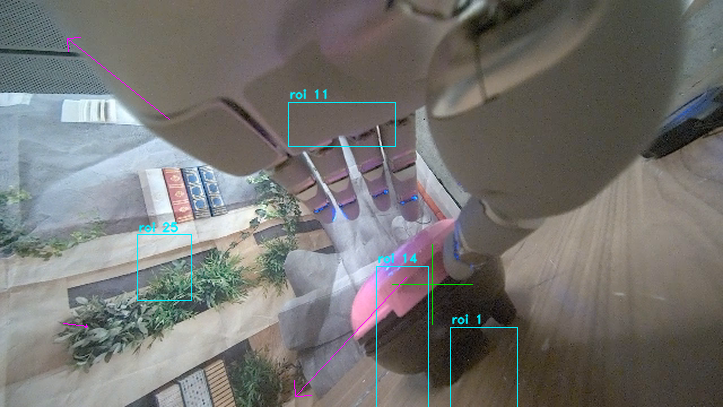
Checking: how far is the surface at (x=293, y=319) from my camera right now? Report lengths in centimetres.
51 centimetres
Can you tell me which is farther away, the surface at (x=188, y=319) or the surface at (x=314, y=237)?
the surface at (x=314, y=237)
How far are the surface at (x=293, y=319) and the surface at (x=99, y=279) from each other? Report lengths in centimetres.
32 centimetres
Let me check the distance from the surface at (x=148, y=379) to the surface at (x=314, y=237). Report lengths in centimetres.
37 centimetres
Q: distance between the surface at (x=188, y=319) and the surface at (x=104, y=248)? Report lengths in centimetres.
19 centimetres
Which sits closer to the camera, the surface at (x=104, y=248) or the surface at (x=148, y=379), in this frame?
the surface at (x=148, y=379)
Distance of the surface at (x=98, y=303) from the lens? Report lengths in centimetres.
41 centimetres
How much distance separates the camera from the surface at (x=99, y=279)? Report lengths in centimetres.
42 centimetres
